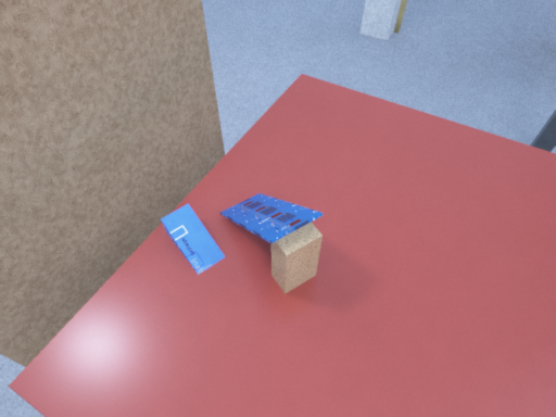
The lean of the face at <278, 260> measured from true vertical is 0 deg.
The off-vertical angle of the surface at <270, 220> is 53 deg.
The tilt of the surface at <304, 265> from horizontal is 90 deg.
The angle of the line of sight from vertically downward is 38 deg.
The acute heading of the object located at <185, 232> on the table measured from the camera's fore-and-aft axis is 39 deg.
